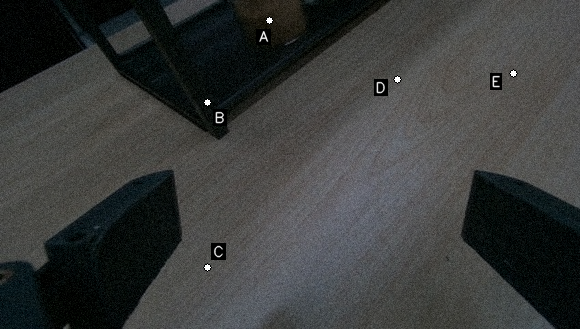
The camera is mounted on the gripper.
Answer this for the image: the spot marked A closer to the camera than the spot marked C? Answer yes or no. No.
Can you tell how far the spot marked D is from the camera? 18.6 cm.
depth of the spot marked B 16.7 cm.
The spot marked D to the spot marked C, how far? 15.4 cm.
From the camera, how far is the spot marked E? 16.5 cm.
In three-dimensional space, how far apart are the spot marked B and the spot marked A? 9.3 cm.
